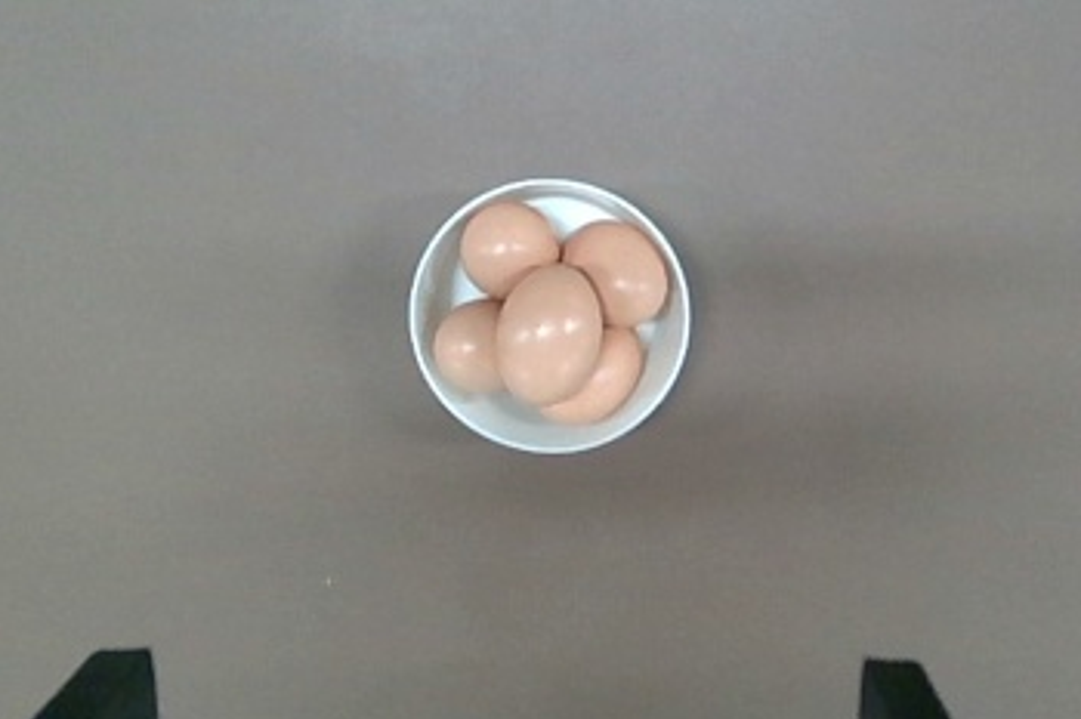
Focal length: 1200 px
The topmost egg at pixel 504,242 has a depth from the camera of 49.9 centimeters.
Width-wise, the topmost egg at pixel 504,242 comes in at 4.0 centimeters.
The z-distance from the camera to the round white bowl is 53.6 centimeters.
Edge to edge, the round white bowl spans 12.0 centimeters.
